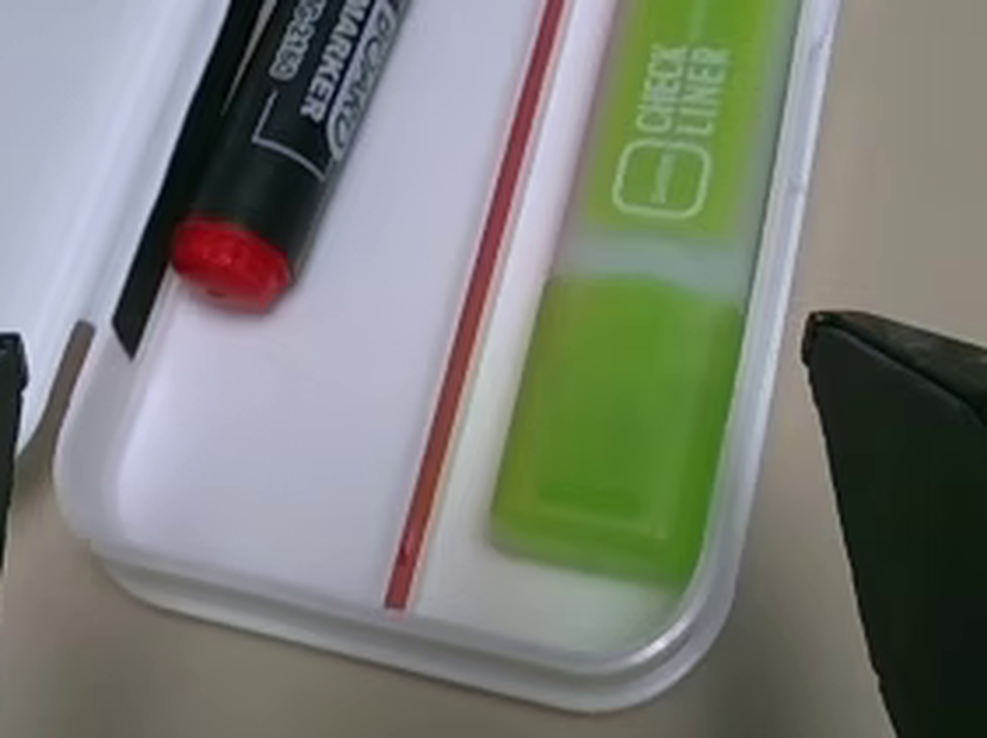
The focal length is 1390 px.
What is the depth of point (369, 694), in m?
0.171
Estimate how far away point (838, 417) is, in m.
0.115
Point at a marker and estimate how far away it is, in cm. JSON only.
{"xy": [334, 19], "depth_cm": 20.3}
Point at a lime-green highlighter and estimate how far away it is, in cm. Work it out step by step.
Position in the image: (614, 445)
Endpoints: (574, 190), (759, 230)
Size in pixels = sqrt((759 - 574)**2 + (230 - 190)**2) = 189 px
Physical size ~ 2.4 cm
Depth = focal length * physical size / size in pixels = 1390 * 2.4 / 189 = 17.7 cm
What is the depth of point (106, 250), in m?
0.193
